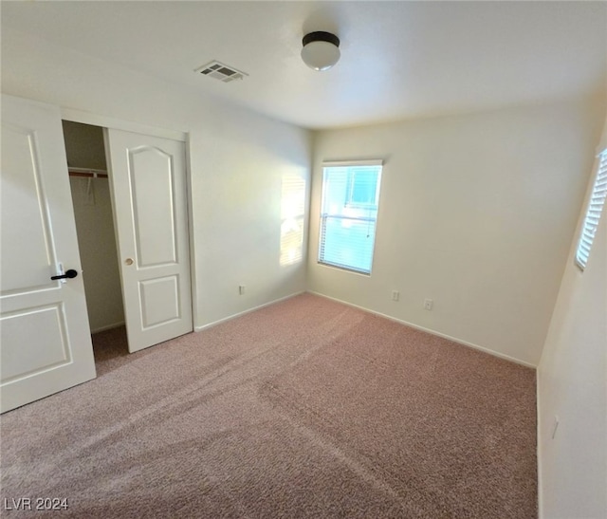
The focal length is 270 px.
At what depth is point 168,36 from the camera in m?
1.65

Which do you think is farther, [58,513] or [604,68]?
[604,68]

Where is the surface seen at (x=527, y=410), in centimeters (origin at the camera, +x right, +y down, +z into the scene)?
(177, 119, 213)

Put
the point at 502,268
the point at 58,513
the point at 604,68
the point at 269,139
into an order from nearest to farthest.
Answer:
the point at 58,513, the point at 604,68, the point at 502,268, the point at 269,139

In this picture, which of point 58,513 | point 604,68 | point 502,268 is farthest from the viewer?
point 502,268

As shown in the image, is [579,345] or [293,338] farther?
[293,338]

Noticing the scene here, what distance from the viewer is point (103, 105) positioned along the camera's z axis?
2.06 m

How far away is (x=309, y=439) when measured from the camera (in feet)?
5.85

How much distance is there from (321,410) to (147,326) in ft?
6.08

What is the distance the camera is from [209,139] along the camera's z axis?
274 centimetres

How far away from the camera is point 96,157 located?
2760mm

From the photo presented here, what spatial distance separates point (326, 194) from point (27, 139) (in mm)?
3110

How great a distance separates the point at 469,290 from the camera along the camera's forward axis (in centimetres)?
299

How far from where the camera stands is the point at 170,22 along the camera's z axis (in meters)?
1.51

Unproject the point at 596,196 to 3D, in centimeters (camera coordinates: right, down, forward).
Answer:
(217, -46, 200)

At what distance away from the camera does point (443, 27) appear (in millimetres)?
1410

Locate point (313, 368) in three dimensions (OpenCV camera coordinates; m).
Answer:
(0.09, 1.02, 2.52)

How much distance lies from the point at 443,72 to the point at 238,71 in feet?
4.91

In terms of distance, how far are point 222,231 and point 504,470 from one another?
120 inches

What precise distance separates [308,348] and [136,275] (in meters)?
1.82

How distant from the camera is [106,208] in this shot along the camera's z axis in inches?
114

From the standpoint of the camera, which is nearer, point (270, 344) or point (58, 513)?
point (58, 513)

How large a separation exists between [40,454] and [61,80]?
241cm
